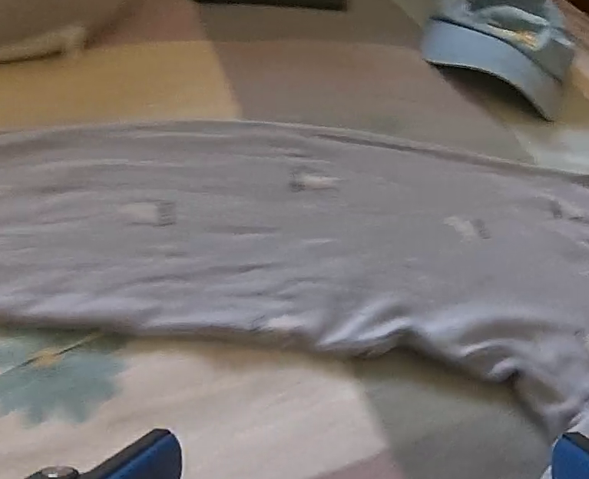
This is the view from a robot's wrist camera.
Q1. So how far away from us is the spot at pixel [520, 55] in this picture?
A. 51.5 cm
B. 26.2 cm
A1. A

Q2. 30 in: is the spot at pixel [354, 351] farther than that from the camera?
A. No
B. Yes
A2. A

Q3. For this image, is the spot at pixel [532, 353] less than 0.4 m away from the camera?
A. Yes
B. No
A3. A

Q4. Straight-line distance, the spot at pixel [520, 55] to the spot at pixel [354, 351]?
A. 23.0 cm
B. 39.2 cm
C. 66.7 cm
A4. B

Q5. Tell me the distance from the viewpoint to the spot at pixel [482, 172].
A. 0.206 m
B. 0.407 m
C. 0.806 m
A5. B

